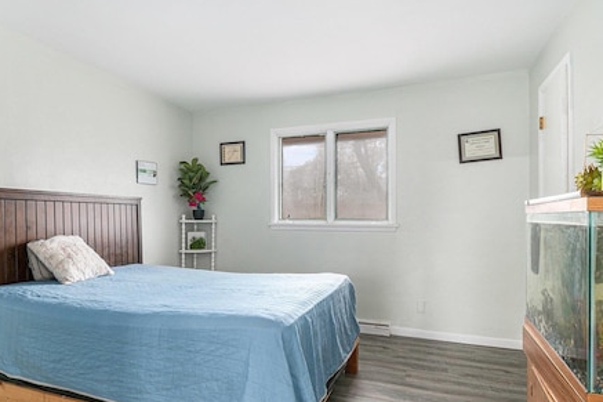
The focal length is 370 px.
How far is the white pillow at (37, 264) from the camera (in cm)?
275.8
